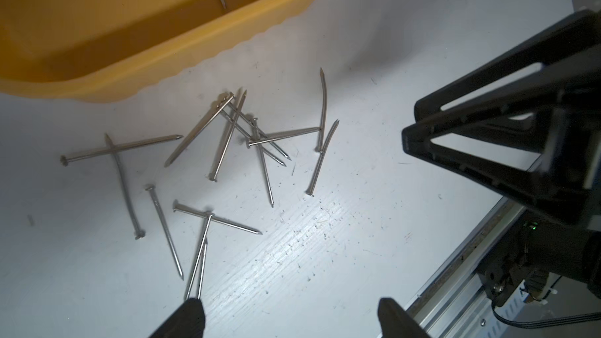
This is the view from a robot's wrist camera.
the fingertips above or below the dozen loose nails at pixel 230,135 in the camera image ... below
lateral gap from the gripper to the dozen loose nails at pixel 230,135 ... left by 5 cm
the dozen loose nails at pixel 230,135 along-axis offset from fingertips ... 12 cm
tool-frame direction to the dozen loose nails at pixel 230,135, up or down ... up
